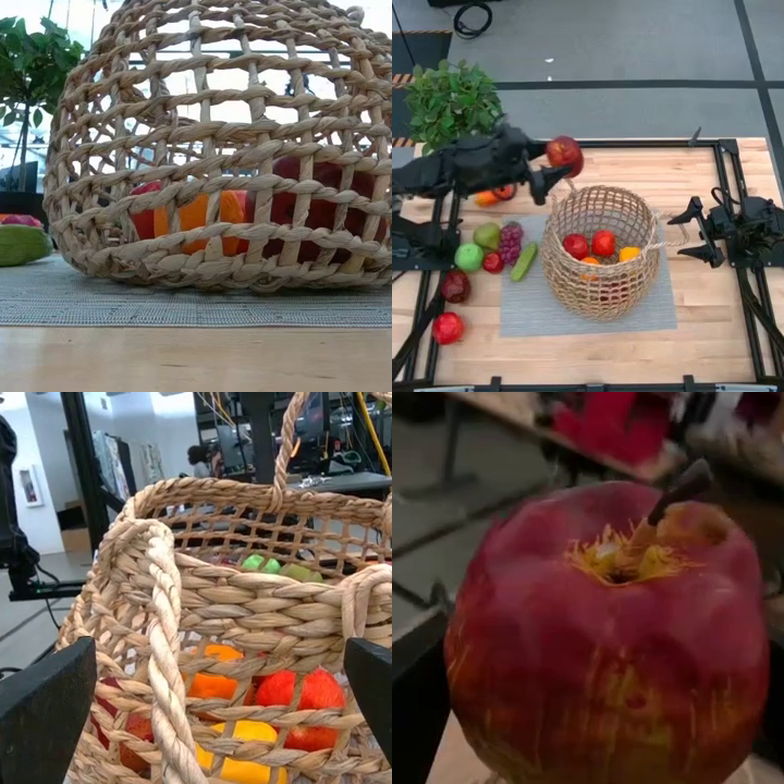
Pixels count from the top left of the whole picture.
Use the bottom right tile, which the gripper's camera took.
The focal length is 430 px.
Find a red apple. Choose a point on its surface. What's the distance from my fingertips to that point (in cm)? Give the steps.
Where the fingertips would meet: at (605, 644), depth ≈ 11.0 cm
Red apple: at (608, 639), depth ≈ 8.1 cm
Forward = object depth − fingertip depth = 8.1 − 11.0 = -2.9 cm
Right of the fingertips ≈ -0.2 cm
Down from the fingertips ≈ -0.6 cm
Distance = √(forward² + right² + down²) = √((-2.9)² + (-0.2)² + (-0.6)²) = 3.0 cm
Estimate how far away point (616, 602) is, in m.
0.085
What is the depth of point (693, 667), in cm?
8.0
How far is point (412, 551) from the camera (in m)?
2.386
